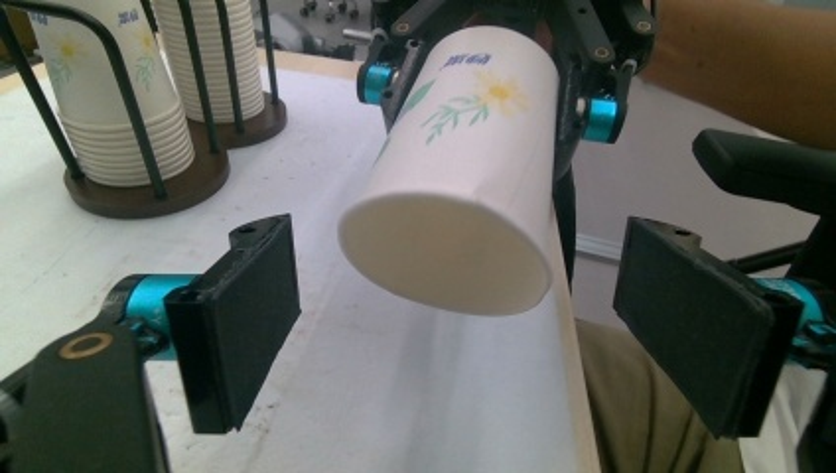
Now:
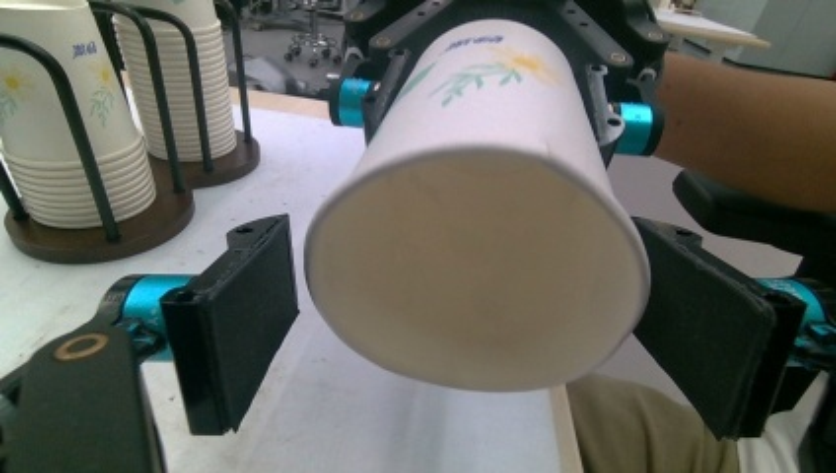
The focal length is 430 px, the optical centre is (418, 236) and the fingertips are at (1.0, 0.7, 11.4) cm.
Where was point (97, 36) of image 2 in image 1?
[137, 3]
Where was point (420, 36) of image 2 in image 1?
[436, 22]
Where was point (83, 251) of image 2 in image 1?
[136, 207]
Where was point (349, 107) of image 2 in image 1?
[372, 89]
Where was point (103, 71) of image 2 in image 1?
[145, 38]
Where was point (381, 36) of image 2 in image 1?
[402, 21]
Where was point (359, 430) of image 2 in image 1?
[388, 365]
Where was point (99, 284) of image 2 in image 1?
[152, 238]
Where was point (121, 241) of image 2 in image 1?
[167, 198]
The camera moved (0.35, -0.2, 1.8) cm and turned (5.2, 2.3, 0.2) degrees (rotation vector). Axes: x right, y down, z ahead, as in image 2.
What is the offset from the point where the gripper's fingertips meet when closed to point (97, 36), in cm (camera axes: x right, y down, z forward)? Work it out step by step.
Same point in image 1: (137, 3)
Lens distortion: small
Without the rotation = (137, 3) rotated by (-5.2, -2.3, -0.2) degrees = (124, 47)
Parallax in x = 124 - 97 = 27 px
Pixels from centre = 124 - 418 = -294 px
Depth = (focal length * move right - pixels from centre * move ahead) / parallax = (430 * 0.35 - (-294) * 1.8) / 27 = (150.5 - (-529.2)) / 27 = 679.7 / 27 = 25.2 cm
Right of the camera: about -19.1 cm
Down from the camera: about -11.8 cm
Offset = (right, down, depth) - fingertips = (-19.1, -11.8, 25.2) - (1.0, 0.7, 11.4) = (-20.1, -12.5, 13.8) cm
Would closing now pinch that exact spot? no
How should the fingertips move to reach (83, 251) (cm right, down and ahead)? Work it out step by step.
Same point in image 1: (136, 207)
Lens distortion: small
Without the rotation = (136, 207) rotated by (-5.2, -2.3, -0.2) degrees = (111, 247)
Parallax in x = 111 - 83 = 28 px
Pixels from centre = 111 - 418 = -307 px
Depth = (focal length * move right - pixels from centre * move ahead) / parallax = (430 * 0.35 - (-307) * 1.8) / 28 = (150.5 - (-552.6)) / 28 = 703.1 / 28 = 25.1 cm
Right of the camera: about -19.8 cm
Down from the camera: about 0.9 cm
Offset = (right, down, depth) - fingertips = (-19.8, 0.9, 25.1) - (1.0, 0.7, 11.4) = (-20.8, 0.2, 13.7) cm
Would closing now pinch that exact spot? no
